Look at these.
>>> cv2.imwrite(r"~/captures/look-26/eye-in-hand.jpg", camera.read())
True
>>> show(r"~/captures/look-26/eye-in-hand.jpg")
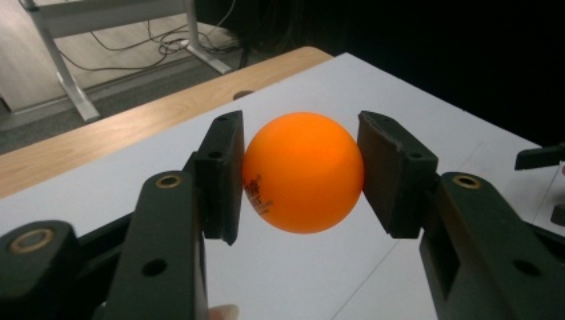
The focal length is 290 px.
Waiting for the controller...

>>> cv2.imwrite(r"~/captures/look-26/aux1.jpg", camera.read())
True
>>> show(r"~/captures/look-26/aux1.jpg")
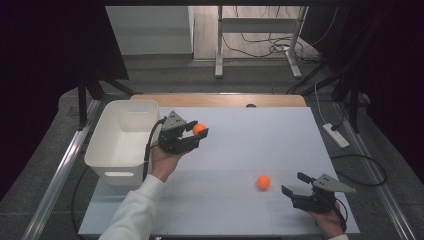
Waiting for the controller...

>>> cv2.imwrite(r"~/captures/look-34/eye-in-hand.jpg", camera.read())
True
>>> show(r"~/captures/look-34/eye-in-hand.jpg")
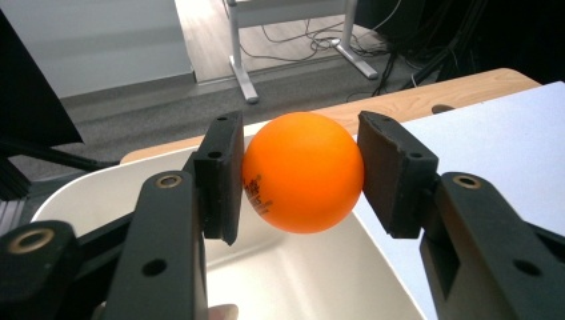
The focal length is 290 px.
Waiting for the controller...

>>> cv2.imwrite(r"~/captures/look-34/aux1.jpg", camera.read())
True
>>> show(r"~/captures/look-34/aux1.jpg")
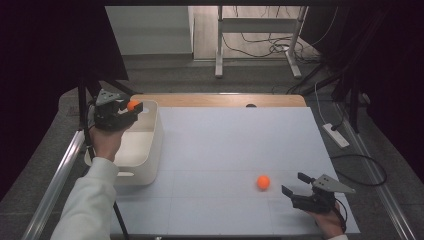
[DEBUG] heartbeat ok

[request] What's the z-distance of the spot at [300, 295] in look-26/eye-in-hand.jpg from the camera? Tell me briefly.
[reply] 24.9 cm from the camera.
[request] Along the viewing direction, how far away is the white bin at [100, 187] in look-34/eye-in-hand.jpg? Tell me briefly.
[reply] About 20.4 cm.
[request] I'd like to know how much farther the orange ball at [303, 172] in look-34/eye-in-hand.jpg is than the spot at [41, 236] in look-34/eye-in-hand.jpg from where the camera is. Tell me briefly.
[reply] About 3.6 cm further away.
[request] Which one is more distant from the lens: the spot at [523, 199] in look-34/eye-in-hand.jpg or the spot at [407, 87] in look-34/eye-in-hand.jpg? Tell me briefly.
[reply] The spot at [407, 87] in look-34/eye-in-hand.jpg is deeper.
